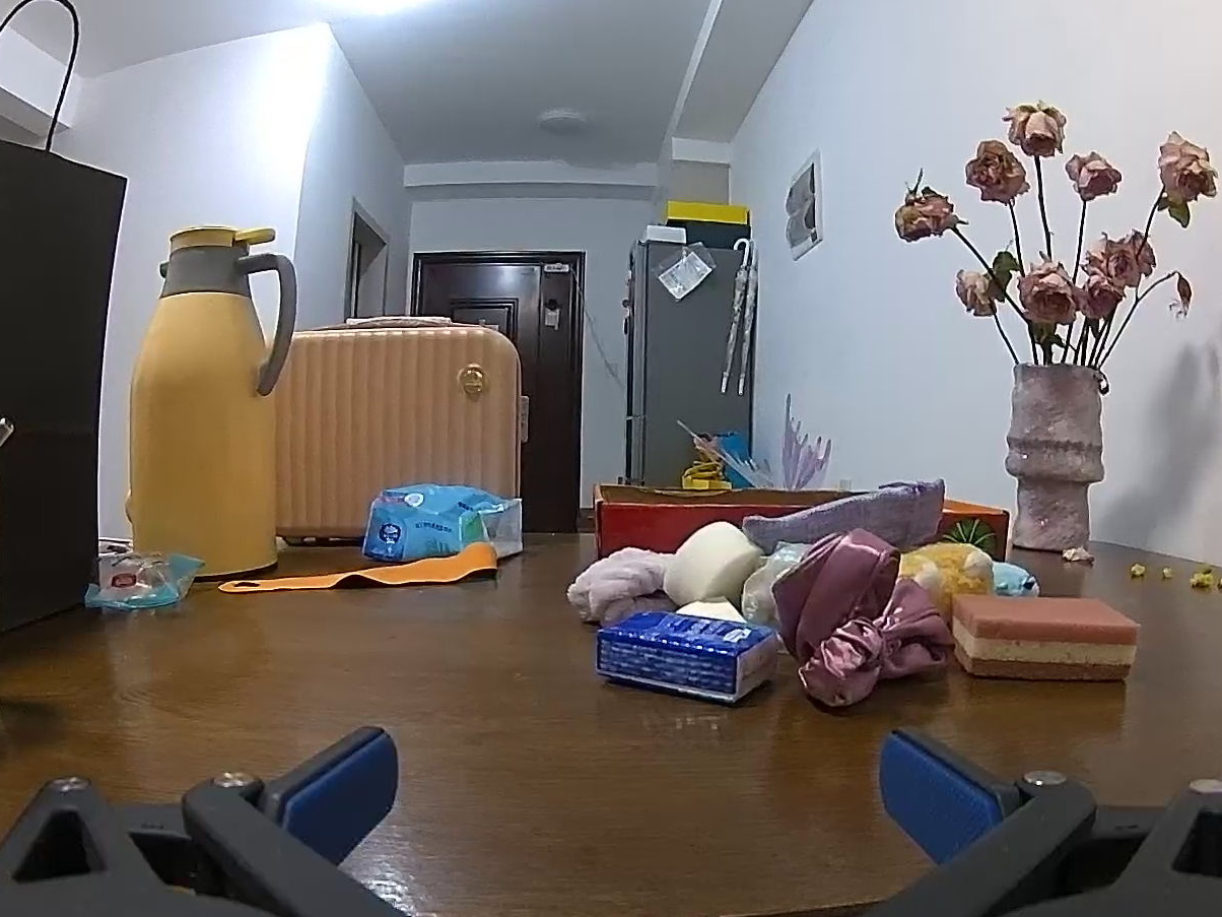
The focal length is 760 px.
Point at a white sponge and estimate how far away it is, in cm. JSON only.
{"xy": [715, 564], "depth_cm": 43.9}
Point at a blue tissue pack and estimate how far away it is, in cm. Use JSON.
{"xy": [664, 651], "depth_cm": 34.7}
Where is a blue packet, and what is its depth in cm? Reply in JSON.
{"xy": [416, 523], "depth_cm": 68.7}
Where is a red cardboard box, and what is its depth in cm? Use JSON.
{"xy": [630, 518], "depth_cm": 53.5}
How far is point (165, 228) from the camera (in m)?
2.587
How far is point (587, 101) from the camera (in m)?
3.651
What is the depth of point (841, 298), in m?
2.274
